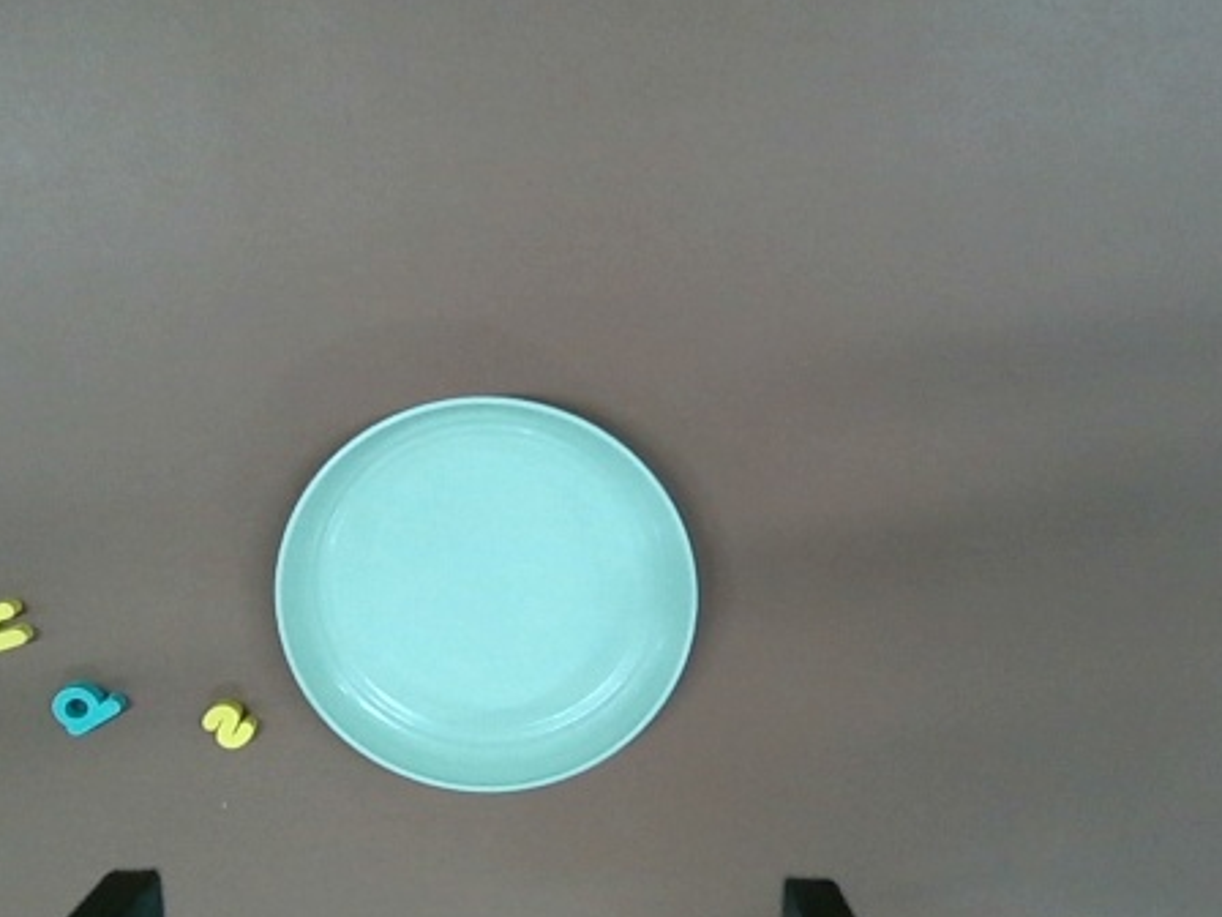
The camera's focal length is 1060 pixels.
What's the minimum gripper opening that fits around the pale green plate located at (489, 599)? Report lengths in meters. ~0.200 meters
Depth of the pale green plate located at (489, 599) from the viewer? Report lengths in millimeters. ~520 millimeters
